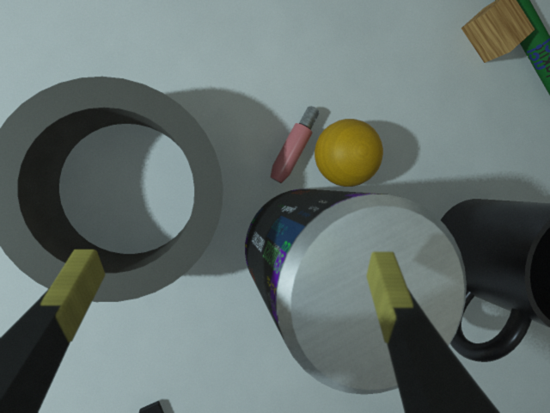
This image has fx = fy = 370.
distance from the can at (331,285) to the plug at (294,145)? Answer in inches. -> 4
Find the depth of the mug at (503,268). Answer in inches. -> 8
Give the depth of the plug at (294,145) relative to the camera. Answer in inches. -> 9
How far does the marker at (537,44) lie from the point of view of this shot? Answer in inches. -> 10
